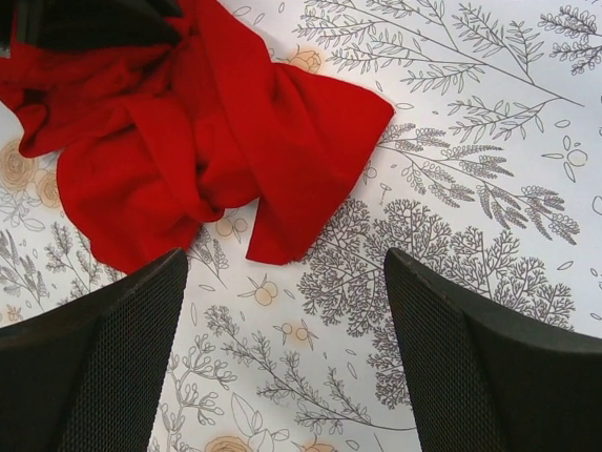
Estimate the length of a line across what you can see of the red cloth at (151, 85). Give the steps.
Physical span ~ 13.5 cm
Opposite edges: (62, 199), (218, 3)
Span in the image = sqrt((218 - 62)**2 + (199 - 3)**2) = 251 px
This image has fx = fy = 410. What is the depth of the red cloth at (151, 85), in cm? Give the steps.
Distance = focal length * physical span / span in the image = 410 * 13.5 / 251 = 22.1 cm
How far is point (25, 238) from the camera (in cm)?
29.8
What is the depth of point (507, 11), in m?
0.207
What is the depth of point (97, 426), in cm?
8.2
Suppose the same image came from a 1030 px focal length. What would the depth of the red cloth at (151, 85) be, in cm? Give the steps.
Distance = focal length * physical span / span in the image = 1030 * 13.5 / 251 = 55.4 cm
